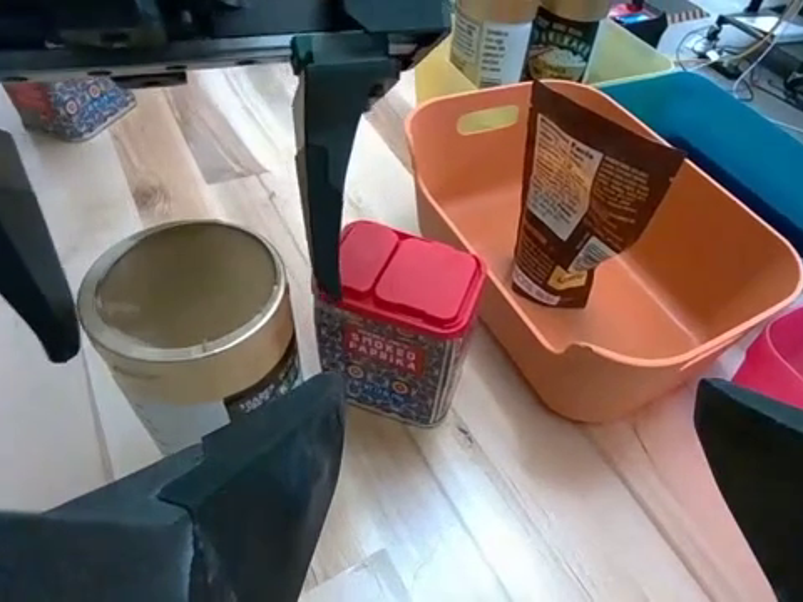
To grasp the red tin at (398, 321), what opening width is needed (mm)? 60 millimeters
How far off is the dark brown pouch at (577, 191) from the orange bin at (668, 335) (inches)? 4.4 inches
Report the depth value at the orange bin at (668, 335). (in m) 0.324 meters
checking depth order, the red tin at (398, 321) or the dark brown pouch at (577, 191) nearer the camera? The red tin
